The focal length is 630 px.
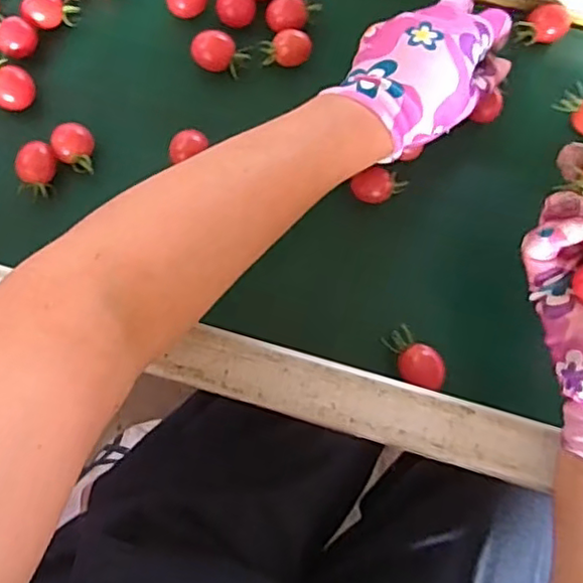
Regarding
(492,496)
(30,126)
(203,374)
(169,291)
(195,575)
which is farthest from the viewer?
(492,496)

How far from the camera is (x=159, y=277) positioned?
0.281 meters

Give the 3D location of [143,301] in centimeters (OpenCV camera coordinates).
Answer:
(-6.6, 0.4, 27.7)

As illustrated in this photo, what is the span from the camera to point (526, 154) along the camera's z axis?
0.482 m

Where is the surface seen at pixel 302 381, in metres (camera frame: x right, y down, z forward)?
(0.004, 0.048, 0.373)

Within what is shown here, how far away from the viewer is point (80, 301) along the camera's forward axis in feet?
0.826

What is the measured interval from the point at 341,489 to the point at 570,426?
275 mm

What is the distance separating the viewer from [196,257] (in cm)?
29.8

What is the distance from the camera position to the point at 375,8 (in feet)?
1.563

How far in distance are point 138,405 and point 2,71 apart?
580mm

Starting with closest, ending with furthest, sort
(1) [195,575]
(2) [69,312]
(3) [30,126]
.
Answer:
(2) [69,312] → (3) [30,126] → (1) [195,575]

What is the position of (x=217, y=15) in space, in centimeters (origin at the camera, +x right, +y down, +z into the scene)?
(-5.5, -20.7, 44.7)

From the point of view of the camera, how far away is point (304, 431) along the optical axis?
0.570 m

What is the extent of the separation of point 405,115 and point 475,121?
0.102 meters

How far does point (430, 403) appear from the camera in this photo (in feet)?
1.249

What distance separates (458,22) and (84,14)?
27.1 centimetres

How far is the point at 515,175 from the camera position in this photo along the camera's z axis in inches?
19.20

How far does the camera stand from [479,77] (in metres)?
0.426

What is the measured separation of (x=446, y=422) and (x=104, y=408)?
7.78 inches

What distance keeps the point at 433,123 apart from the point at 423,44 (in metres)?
0.050

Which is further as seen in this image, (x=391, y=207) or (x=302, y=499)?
(x=302, y=499)

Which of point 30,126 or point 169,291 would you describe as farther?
point 30,126

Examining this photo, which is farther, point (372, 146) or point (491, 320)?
point (491, 320)
